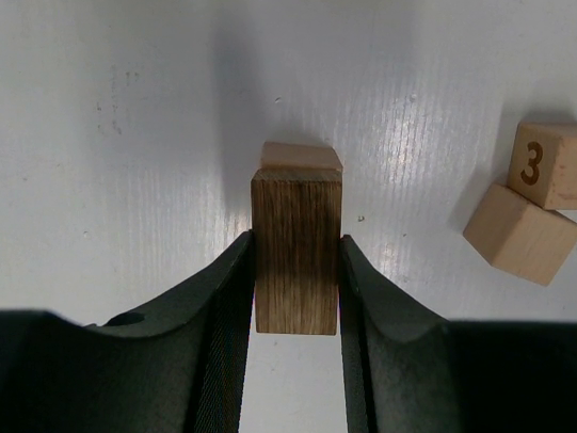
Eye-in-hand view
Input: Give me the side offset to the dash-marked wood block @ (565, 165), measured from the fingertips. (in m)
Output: Right 0.101 m
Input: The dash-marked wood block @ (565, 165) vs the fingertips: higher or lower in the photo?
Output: Higher
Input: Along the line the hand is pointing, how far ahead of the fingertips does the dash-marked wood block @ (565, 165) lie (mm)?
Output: 28 mm
